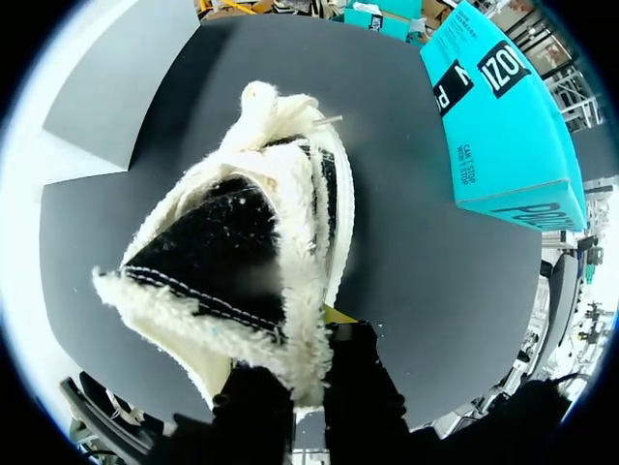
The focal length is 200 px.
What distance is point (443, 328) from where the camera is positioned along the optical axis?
0.195 meters

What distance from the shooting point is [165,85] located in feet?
0.543

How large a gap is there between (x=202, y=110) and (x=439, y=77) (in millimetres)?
315

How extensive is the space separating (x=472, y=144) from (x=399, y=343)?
0.237m

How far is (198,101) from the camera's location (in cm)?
17.2

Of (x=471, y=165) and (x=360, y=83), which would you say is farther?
(x=360, y=83)

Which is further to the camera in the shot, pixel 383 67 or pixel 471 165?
pixel 383 67

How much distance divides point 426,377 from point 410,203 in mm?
234

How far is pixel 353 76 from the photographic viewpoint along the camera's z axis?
194 mm

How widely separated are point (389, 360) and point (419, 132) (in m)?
0.270

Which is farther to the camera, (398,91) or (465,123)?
(398,91)

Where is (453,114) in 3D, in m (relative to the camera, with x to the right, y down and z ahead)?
(0.179, -0.146, 0.180)

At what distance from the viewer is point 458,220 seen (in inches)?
7.96

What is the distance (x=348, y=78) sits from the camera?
0.634 feet

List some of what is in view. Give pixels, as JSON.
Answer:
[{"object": "held shoe", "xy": [252, 252]}, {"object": "teal shoebox", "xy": [504, 116]}]

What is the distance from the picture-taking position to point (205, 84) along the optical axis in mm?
173

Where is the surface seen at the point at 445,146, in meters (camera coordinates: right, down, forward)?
(0.172, -0.107, 0.204)

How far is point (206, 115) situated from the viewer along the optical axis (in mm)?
173
